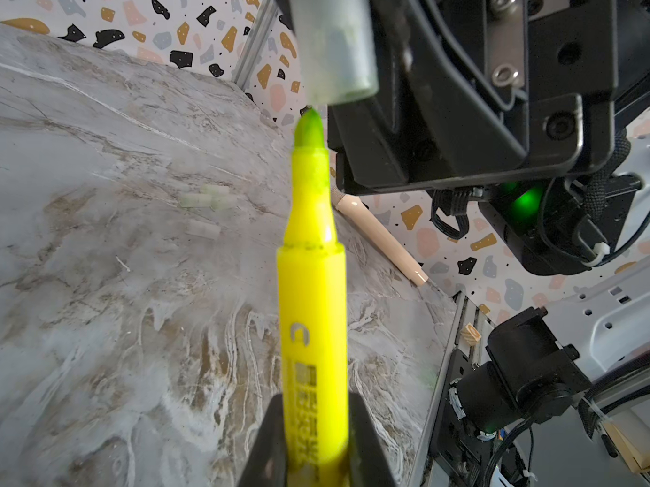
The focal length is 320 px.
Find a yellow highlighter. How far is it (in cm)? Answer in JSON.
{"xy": [310, 254], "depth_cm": 6.2}
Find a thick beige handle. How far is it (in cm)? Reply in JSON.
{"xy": [398, 257], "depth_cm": 57.7}
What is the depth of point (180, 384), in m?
0.24
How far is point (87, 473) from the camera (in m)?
0.18
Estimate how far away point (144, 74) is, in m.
0.55
